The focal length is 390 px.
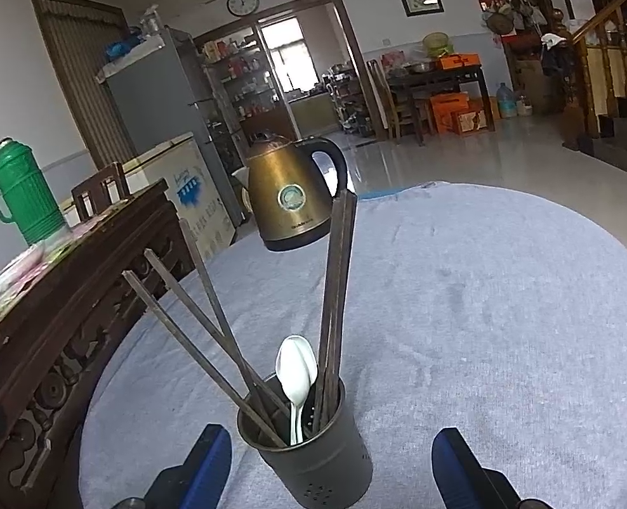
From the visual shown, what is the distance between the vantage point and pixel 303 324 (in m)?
0.524

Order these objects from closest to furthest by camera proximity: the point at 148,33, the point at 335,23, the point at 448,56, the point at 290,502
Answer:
the point at 290,502, the point at 148,33, the point at 448,56, the point at 335,23

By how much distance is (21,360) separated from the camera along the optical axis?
0.448 m

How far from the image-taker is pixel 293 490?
255 millimetres

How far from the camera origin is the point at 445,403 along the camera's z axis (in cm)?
32.7

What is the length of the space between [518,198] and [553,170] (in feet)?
7.244

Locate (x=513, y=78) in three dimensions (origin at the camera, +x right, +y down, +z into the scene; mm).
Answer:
(2478, -2390, 4197)

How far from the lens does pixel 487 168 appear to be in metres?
2.734

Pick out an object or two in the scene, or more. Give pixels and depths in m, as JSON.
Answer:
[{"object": "dark metal utensil cup", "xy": [319, 468], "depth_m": 0.235}, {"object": "round table", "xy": [480, 294], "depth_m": 0.455}, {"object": "white spoon", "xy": [296, 373], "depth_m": 0.267}]

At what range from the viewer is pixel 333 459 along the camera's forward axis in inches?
9.37

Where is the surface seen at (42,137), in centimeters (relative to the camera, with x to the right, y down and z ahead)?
(-163.5, -80.5, 189.1)

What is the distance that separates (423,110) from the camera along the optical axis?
4192mm

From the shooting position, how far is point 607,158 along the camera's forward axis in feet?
7.497

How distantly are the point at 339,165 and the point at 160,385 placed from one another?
0.550 metres

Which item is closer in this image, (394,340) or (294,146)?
(394,340)

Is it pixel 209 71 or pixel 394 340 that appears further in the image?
pixel 209 71

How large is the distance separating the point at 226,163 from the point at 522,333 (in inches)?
121.57

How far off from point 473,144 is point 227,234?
2409 millimetres
